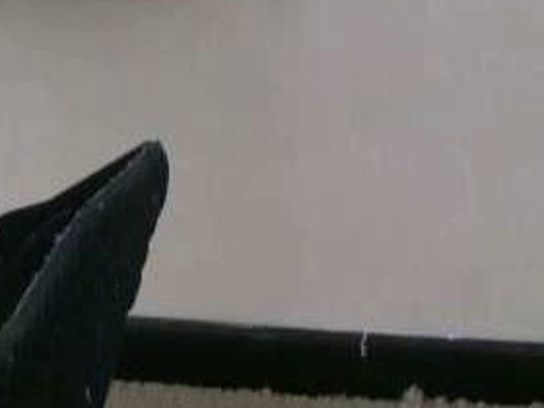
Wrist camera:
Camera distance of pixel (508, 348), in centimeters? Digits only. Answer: 52.4
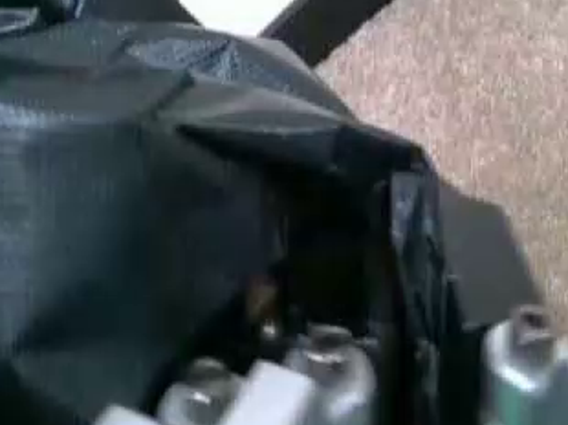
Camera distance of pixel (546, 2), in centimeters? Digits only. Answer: 35.3
